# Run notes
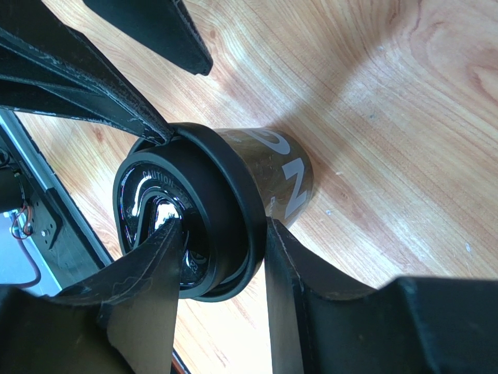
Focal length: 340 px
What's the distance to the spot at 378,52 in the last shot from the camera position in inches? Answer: 7
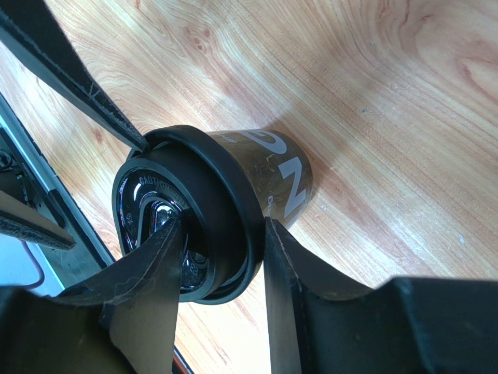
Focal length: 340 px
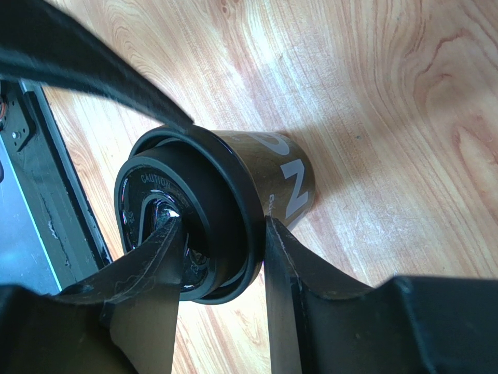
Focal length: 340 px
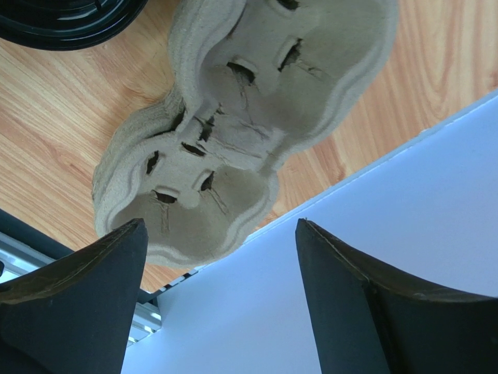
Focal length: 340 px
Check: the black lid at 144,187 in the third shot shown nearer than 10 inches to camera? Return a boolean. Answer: True
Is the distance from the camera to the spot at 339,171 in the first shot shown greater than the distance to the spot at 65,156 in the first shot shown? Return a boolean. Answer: False
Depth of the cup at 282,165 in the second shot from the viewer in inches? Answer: 7
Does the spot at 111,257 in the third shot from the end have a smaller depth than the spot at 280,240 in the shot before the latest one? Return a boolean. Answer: False
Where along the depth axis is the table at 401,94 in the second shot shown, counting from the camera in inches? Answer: 7
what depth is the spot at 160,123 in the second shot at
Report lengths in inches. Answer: 11
